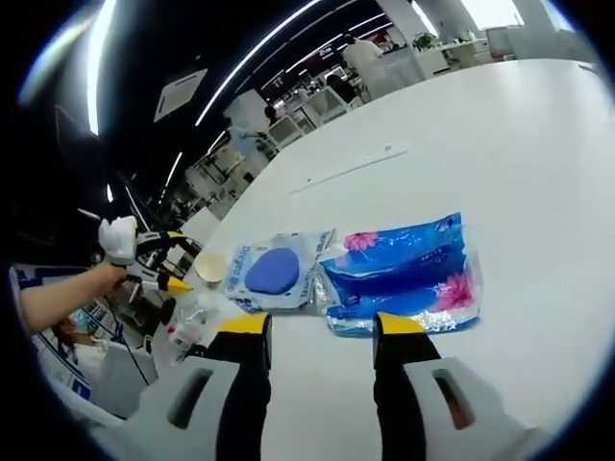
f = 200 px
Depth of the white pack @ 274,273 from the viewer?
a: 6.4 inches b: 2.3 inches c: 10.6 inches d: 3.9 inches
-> c
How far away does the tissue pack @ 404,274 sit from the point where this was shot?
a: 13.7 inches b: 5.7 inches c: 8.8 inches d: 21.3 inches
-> b
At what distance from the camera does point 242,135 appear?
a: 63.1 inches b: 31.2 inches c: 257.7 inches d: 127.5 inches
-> d
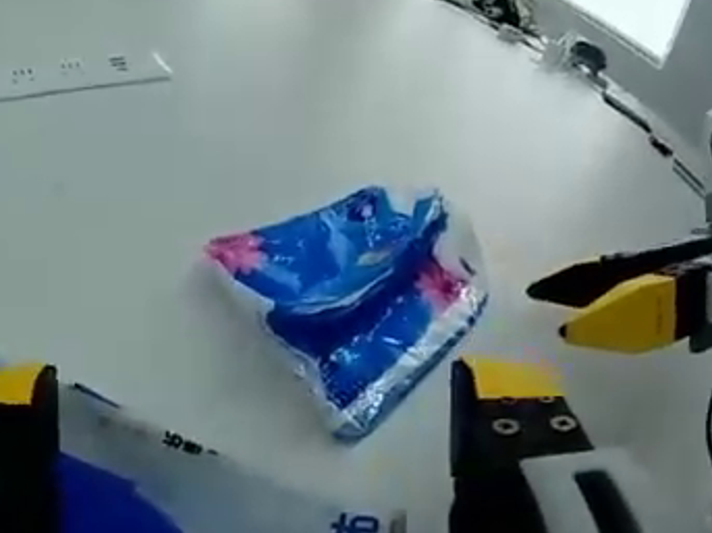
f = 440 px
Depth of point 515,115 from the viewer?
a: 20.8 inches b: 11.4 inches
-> a
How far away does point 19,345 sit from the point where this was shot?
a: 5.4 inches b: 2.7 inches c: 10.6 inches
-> a
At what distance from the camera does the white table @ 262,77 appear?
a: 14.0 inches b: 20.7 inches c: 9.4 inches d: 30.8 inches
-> a
